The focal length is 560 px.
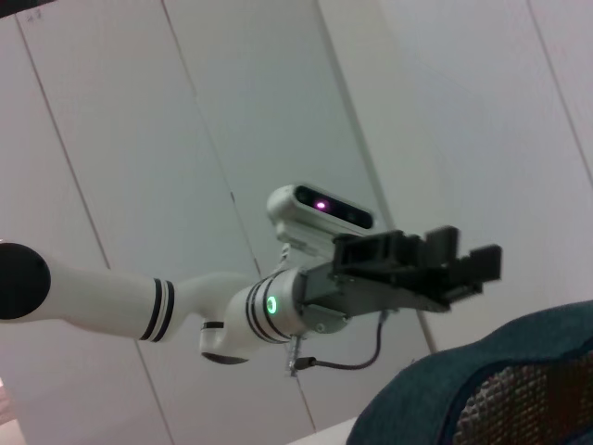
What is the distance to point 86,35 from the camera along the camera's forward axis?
136.8cm

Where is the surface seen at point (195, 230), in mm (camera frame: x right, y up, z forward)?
(-268, -14, 1407)

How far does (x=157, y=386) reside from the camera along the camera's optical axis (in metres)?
1.446

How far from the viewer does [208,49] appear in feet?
4.562

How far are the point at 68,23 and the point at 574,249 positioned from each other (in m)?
1.227

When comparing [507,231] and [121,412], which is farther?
[121,412]

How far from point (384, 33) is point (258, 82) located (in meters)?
0.441

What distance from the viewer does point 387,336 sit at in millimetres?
1441

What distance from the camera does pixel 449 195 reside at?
1.017 meters

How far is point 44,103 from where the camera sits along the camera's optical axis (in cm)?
137.1

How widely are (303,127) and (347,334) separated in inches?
21.23

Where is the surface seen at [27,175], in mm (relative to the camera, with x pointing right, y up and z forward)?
(-663, 118, 1365)

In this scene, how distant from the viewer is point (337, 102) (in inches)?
55.52

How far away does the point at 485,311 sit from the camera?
105.3cm

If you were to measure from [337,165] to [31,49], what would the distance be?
2.586 ft

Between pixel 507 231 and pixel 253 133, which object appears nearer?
pixel 507 231

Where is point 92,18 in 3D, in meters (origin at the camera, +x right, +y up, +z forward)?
(-0.508, 0.499, 1.368)

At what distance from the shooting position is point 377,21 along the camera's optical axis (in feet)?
3.451

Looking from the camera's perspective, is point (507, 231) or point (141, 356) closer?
point (507, 231)

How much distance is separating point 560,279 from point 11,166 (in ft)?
4.009

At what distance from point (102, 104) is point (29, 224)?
1.120 feet
